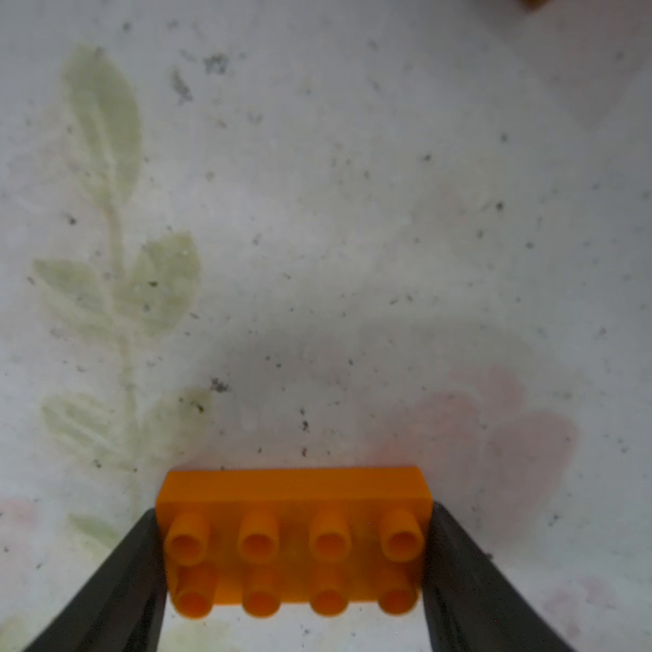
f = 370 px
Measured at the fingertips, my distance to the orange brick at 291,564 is 0.008 meters.
